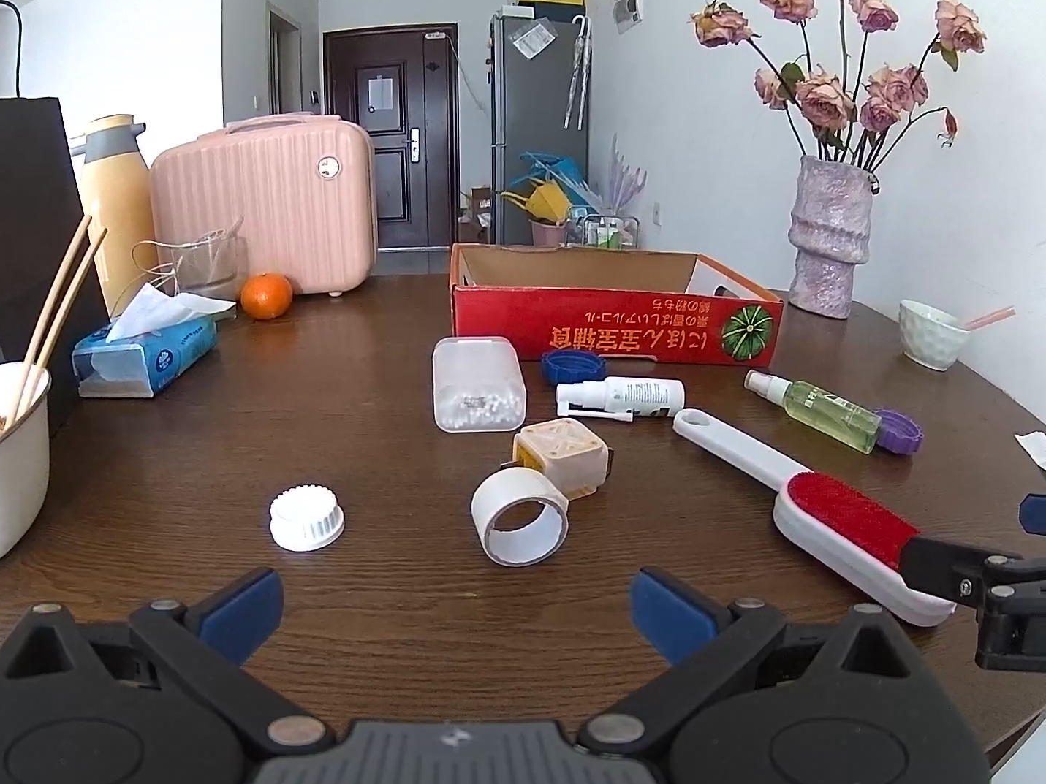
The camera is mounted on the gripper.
<question>Filling the blank in 'the white tape roll is to the ___ of the white cap at (305, 516)', which word makes it false, right or left?</question>
<answer>left</answer>
<question>If the camera were pointing due north, would the white tape roll be east or west of the white cap at (305, 516)?</question>
<answer>east</answer>
